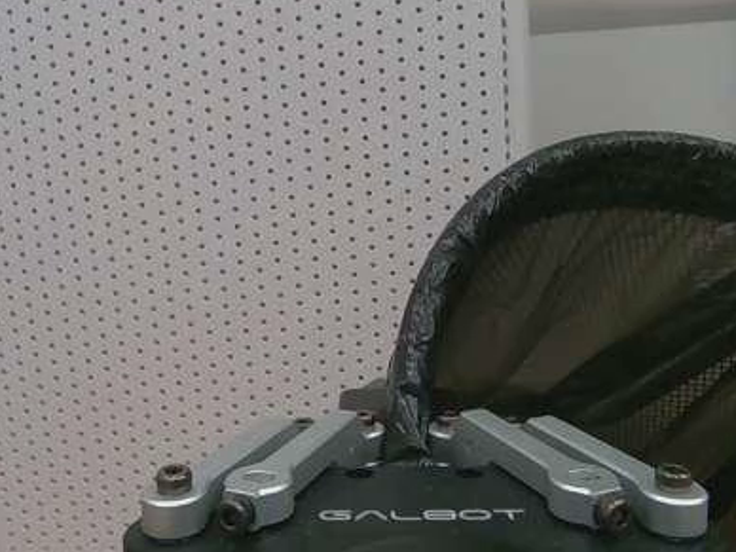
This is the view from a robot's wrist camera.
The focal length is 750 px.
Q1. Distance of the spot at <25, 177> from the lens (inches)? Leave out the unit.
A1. 26.5

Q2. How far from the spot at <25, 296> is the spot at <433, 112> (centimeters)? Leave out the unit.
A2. 41.5

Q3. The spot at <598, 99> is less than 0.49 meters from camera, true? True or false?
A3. False.

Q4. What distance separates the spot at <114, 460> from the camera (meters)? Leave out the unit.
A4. 0.729

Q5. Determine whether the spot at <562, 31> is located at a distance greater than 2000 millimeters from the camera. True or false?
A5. False.

